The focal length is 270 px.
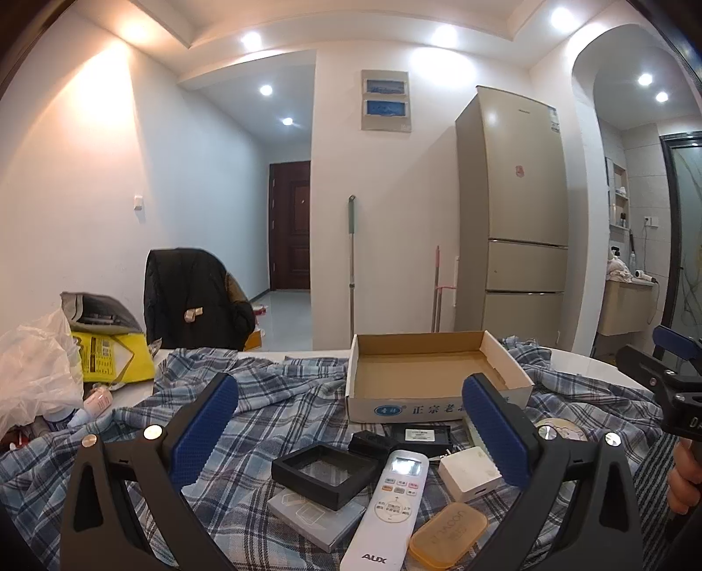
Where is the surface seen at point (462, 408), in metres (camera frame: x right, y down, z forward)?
(0.133, 0.134, 0.284)

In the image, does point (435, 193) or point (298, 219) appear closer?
point (435, 193)

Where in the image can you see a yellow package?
(110, 356)

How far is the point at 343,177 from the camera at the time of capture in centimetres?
158.4

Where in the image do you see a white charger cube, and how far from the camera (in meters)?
(470, 475), 0.186 meters

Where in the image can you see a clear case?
[316, 521]

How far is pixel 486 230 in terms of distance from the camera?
1.167 metres

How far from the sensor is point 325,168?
1578 mm

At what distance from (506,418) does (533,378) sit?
1.210 ft

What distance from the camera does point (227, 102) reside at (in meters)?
2.144

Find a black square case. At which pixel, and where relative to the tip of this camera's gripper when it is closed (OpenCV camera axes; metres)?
(327, 475), offset (-0.022, 0.135, 0.085)

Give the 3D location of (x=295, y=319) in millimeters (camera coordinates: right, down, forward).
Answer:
(-653, 268, 3084)

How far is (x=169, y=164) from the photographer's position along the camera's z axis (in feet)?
5.538

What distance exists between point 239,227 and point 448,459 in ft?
11.757

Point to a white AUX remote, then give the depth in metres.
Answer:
[388, 510], 0.162 metres

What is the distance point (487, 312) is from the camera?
1214 millimetres

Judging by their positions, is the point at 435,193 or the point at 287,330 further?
the point at 287,330

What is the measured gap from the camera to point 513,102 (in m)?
0.945

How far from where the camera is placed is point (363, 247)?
1.664m

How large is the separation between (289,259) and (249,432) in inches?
167.18

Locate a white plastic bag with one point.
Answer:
(33,378)

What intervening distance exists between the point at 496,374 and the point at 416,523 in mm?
289
